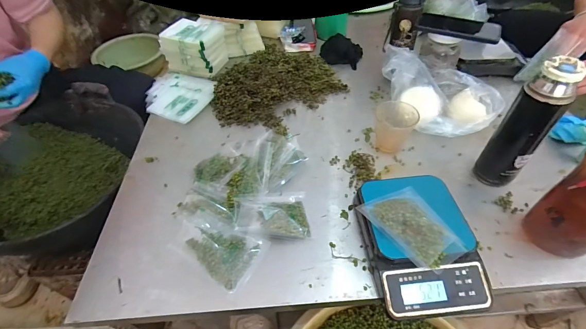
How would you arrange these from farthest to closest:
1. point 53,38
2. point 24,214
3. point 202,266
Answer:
point 53,38 > point 24,214 > point 202,266

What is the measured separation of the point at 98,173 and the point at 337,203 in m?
0.70

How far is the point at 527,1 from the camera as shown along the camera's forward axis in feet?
4.35

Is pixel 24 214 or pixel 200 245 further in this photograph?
pixel 24 214

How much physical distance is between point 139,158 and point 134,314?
321mm

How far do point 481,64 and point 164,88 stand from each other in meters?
0.83

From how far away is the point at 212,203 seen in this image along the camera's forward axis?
0.52 m

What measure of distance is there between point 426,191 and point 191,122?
0.54m

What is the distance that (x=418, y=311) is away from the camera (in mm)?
408

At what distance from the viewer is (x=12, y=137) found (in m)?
0.75

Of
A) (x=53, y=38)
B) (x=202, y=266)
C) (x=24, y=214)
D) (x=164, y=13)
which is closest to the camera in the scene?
(x=202, y=266)

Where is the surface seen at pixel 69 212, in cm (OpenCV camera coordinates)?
(-58.4, 12.4, 77.2)

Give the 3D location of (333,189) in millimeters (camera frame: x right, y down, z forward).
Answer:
(80, 50, 574)

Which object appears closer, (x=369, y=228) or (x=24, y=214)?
(x=369, y=228)

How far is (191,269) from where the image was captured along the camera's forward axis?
46.4 centimetres

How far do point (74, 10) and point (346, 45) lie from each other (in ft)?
4.62

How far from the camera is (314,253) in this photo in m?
0.48

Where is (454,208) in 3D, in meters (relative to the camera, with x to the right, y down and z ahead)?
(0.257, 0.070, 0.468)

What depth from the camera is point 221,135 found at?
0.69 metres

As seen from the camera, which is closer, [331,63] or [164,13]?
[331,63]

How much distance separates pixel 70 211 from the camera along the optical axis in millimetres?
774

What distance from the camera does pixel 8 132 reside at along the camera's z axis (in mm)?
738

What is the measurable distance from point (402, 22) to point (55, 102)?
0.92 meters
